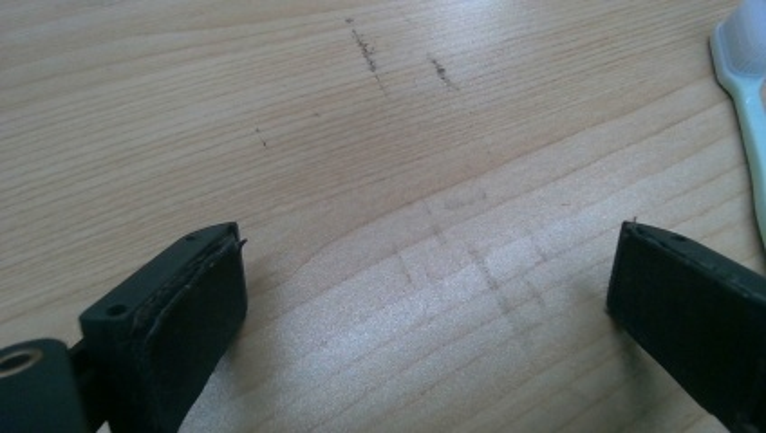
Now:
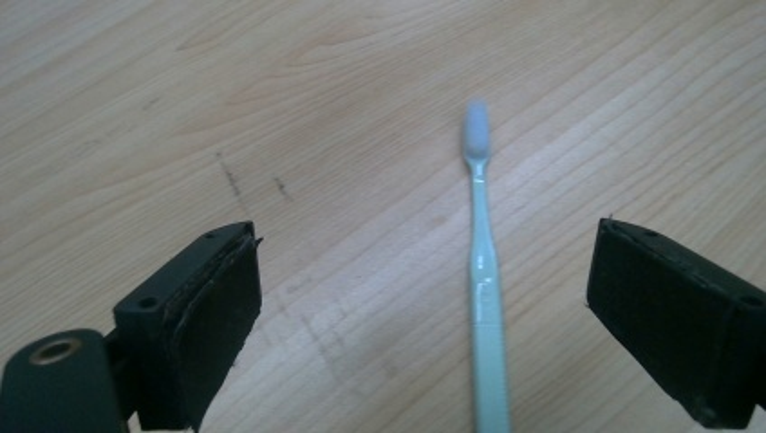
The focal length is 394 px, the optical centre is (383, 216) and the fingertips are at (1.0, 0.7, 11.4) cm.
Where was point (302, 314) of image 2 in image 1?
[471, 245]
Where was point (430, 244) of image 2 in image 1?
[680, 179]
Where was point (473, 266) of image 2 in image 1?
out of view
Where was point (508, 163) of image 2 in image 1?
out of view
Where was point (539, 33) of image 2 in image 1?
out of view
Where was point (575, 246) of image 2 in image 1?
out of view
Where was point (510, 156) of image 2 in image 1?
out of view
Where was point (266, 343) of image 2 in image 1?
[406, 280]
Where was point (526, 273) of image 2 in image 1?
out of view
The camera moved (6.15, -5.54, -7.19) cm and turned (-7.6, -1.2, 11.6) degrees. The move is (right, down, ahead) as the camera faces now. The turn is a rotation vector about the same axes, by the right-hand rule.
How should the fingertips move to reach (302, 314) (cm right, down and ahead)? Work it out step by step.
Match in image 1: (471, 245)
Lens distortion: small
Corrected for the turn = (471, 245) rotated by (7.6, 1.2, -11.6) degrees = (479, 174)
Disparity in x = 479 - 302 = 177 px
Pixels from centre = 479 - 383 = 96 px
Depth = (focal length · move right - pixels from centre · move ahead) / disparity = (394 · 6.15 - 96 · (-7.19)) / 177 = (2423.1 - (-690.24)) / 177 = 3113.34 / 177 = 17.6 cm
Right of the camera = (x - centre x) · depth / focal length = (302 - 383) · 17.6 / 394 = -3.6 cm
Down from the camera = (y - centre y) · depth / focal length = (314 - 216) · 17.6 / 394 = 4.4 cm
From the fingertips = (right, down, depth) - fingertips = (-3.6, 4.4, 17.6) - (1.0, 0.7, 11.4) = (-4.6, 3.7, 6.2) cm
Is that point where the fingertips would close? no
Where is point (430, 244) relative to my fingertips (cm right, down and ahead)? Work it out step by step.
Match in image 1: (680, 179)
Lens distortion: small
Corrected for the turn = (680, 179) rotated by (7.6, 1.2, -11.6) degrees = (683, 61)
Disparity in x = 683 - 430 = 253 px
Pixels from centre = 683 - 383 = 300 px
Depth = (focal length · move right - pixels from centre · move ahead) / disparity = (394 · 6.15 - 300 · (-7.19)) / 253 = (2423.1 - (-2157)) / 253 = 4580.1 / 253 = 18.1 cm
Right of the camera = (x - centre x) · depth / focal length = (430 - 383) · 18.1 / 394 = 2.2 cm
Down from the camera = (y - centre y) · depth / focal length = (244 - 216) · 18.1 / 394 = 1.3 cm
From the fingertips = (right, down, depth) - fingertips = (2.2, 1.3, 18.1) - (1.0, 0.7, 11.4) = (1.2, 0.6, 6.7) cm
Is that point where the fingertips would close? no
